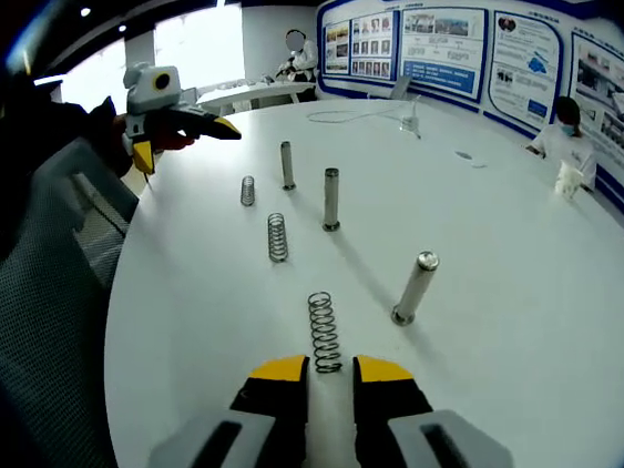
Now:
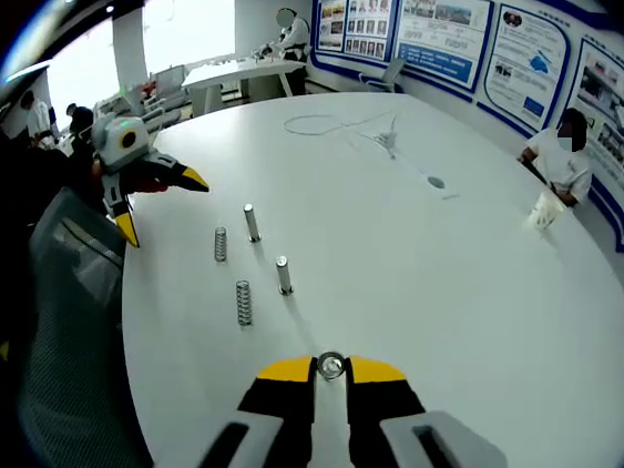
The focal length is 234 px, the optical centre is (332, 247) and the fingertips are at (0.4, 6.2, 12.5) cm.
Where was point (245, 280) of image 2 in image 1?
[278, 219]
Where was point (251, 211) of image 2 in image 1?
[287, 146]
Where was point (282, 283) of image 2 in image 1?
[325, 220]
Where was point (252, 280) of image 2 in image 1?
[286, 220]
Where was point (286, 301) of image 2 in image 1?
[331, 236]
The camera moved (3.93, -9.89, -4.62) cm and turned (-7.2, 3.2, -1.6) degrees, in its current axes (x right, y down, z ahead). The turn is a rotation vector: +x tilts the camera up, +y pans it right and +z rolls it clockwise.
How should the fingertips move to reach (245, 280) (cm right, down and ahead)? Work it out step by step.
Same point in image 1: (278, 219)
Lens distortion: small
With the camera's turn undone = (278, 219) rotated by (7.2, -3.2, 1.6) degrees = (264, 186)
Disparity in y = 186 − 280 = -94 px
Pixels from centre = 186 − 247 = -61 px
Depth = (focal length × move down − pixels from centre × move ahead) / disparity = (234 × (-9.89) − (-61) × (-4.62)) / (-94) = (-2314.26 − 281.82) / (-94) = -2596.08 / (-94) = 27.6 cm
Right of the camera ≈ -10.8 cm
Down from the camera ≈ 4.1 cm
From the fingertips = (right, down, depth) − fingertips = (-10.8, 4.1, 27.6) − (0.4, 6.2, 12.5) = (-11.2, -2.1, 15.1) cm
Between the fingers? no
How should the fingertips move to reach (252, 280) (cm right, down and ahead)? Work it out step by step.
Same point in image 1: (286, 220)
Lens distortion: small
With the camera's turn undone = (286, 220) rotated by (7.2, -3.2, 1.6) degrees = (272, 188)
Disparity in y = 188 − 280 = -92 px
Pixels from centre = 188 − 247 = -59 px
Depth = (focal length × move down − pixels from centre × move ahead) / disparity = (234 × (-9.89) − (-59) × (-4.62)) / (-92) = (-2314.26 − 272.58) / (-92) = -2586.84 / (-92) = 28.1 cm
Right of the camera ≈ -10.1 cm
Down from the camera ≈ 4.1 cm
From the fingertips = (right, down, depth) − fingertips = (-10.1, 4.1, 28.1) − (0.4, 6.2, 12.5) = (-10.5, -2.1, 15.6) cm
Between the fingers? no
